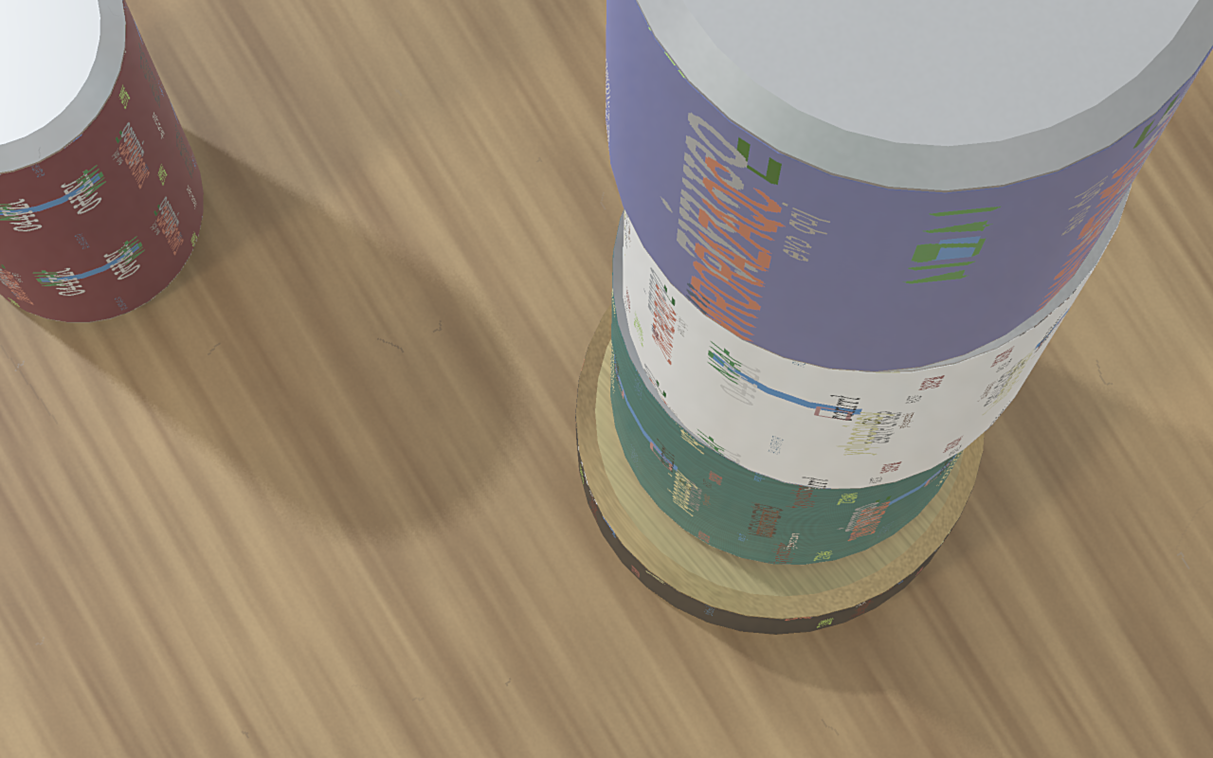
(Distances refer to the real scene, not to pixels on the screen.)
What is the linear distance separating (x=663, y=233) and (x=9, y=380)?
31.5cm

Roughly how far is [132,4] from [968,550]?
0.220m

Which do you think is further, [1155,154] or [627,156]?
[1155,154]

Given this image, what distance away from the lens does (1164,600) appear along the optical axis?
737mm

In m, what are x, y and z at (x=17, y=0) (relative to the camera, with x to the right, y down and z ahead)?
(-0.107, -0.069, 0.623)

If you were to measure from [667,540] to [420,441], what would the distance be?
2.71 inches

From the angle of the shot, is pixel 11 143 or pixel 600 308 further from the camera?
pixel 600 308

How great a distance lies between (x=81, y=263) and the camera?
2.281ft

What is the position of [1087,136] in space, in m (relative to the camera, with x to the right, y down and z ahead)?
(0.053, -0.027, 0.382)

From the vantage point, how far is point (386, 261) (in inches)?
29.59

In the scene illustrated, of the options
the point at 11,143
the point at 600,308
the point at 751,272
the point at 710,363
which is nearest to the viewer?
the point at 751,272

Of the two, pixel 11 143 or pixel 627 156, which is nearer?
pixel 627 156

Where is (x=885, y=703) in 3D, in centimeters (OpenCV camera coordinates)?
(5.9, 6.9, 73.3)

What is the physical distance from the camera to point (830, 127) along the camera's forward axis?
38.0cm

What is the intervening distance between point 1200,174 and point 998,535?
0.093 metres

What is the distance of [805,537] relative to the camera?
66.3 centimetres

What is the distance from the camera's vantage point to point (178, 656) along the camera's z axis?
2.410 feet

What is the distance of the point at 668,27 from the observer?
1.262 feet

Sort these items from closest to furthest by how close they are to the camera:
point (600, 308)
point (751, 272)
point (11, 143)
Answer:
point (751, 272) < point (11, 143) < point (600, 308)

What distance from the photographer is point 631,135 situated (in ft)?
1.454

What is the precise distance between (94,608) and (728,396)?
0.238m

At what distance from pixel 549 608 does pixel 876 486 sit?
14.1cm

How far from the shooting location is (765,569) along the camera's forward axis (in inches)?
27.68
